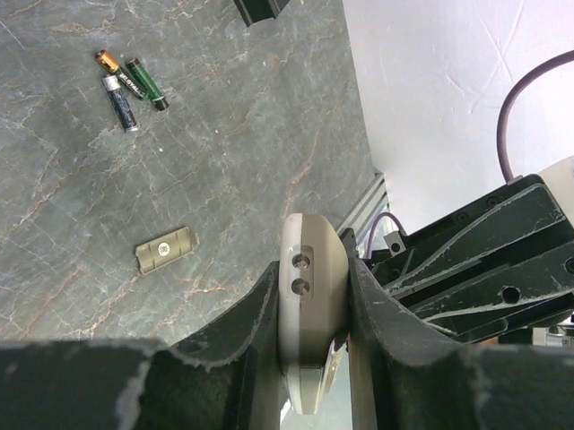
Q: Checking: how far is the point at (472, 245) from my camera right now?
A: 18.2 centimeters
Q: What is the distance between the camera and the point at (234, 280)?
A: 41.1 centimeters
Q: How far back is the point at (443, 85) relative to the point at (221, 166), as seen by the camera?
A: 26.3 centimeters
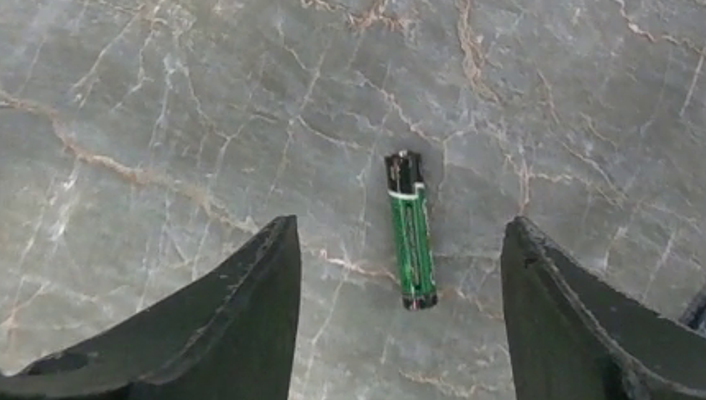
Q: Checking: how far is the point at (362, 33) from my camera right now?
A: 19.1 centimeters
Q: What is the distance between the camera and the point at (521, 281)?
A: 12.3 centimeters
